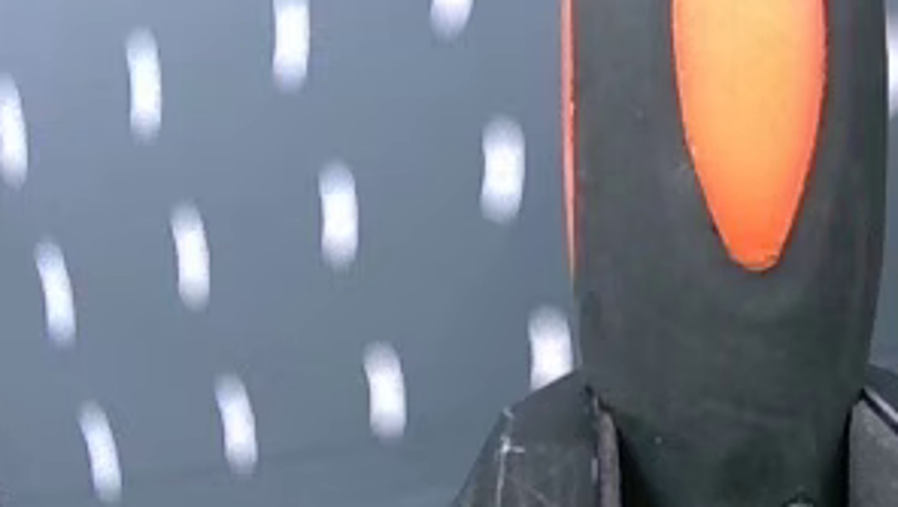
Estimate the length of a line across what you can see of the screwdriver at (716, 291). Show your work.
Real size ≈ 2.1 cm
Edge pixels: (574, 291), (878, 291)
Size in pixels = 878 - 574 = 304 px
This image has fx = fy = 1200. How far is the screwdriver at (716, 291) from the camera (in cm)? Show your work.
Distance from the camera = focal length × real size / size in pixels = 1200 × 2.1 / 304 = 8.3 cm
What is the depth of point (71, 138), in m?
0.164
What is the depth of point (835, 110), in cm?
8.1
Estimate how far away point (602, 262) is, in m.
0.084
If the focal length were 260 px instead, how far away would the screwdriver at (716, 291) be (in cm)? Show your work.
Distance from the camera = focal length × real size / size in pixels = 260 × 2.1 / 304 = 1.8 cm
